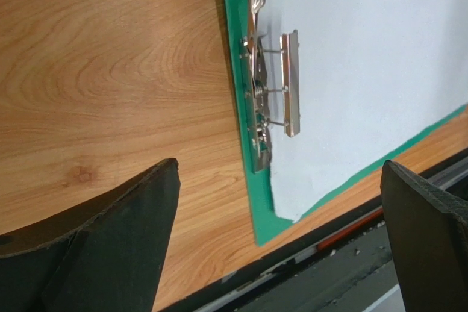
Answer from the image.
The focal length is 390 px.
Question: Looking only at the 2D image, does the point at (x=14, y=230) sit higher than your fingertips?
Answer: no

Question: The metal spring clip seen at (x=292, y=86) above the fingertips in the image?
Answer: yes

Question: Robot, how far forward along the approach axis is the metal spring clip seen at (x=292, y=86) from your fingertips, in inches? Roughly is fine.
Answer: 4 in

